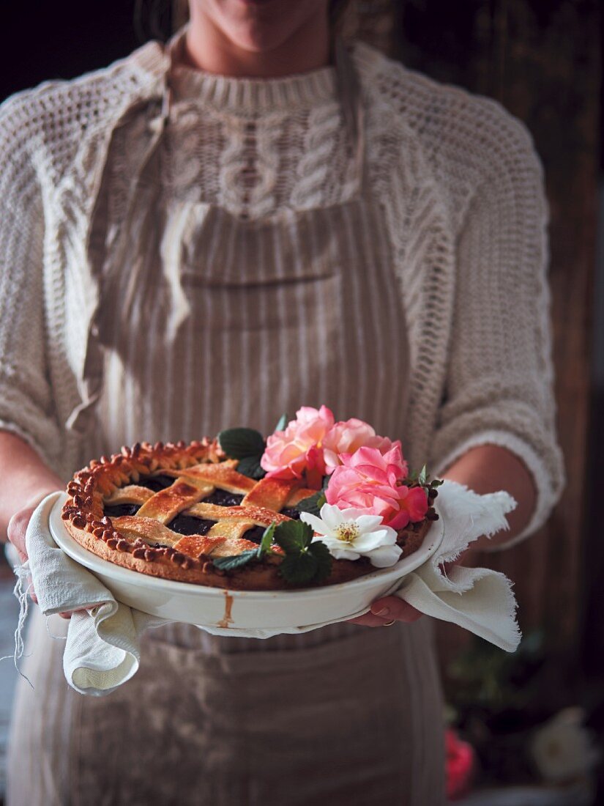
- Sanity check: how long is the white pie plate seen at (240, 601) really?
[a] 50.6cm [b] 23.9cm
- b
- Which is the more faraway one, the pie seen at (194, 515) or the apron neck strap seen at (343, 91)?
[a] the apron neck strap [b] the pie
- a
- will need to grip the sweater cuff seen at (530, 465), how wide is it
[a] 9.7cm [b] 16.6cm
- a
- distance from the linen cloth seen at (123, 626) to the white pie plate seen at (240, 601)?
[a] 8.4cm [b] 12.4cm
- a
